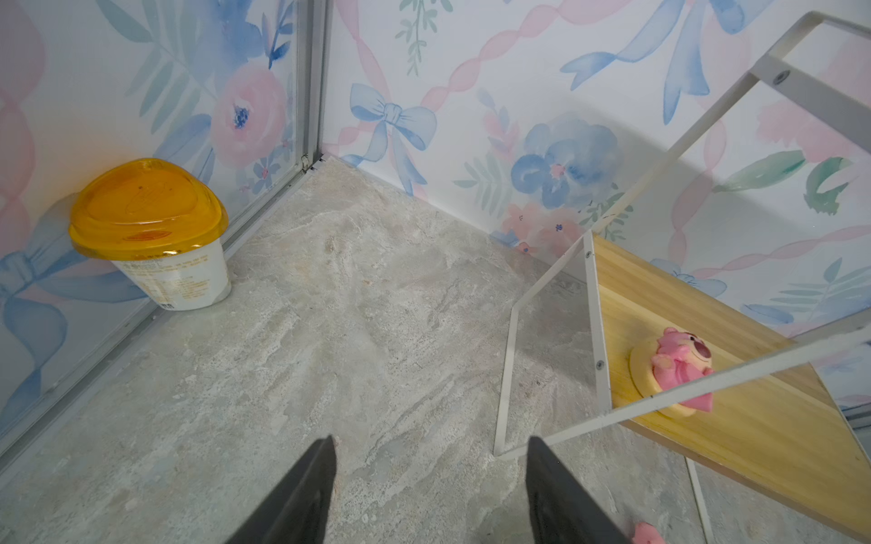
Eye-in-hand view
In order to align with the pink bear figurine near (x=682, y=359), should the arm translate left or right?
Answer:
Easy: right.
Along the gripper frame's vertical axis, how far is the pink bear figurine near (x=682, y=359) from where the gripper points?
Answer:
It's 2.4 inches down in the gripper's frame.
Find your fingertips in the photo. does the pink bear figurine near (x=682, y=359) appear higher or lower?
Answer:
In the photo, the pink bear figurine near (x=682, y=359) appears higher than the fingertips.
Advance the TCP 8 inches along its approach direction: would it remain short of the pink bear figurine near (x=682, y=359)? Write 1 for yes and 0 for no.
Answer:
0
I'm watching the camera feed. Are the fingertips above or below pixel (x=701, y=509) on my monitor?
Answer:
In the camera image, the fingertips are above pixel (x=701, y=509).
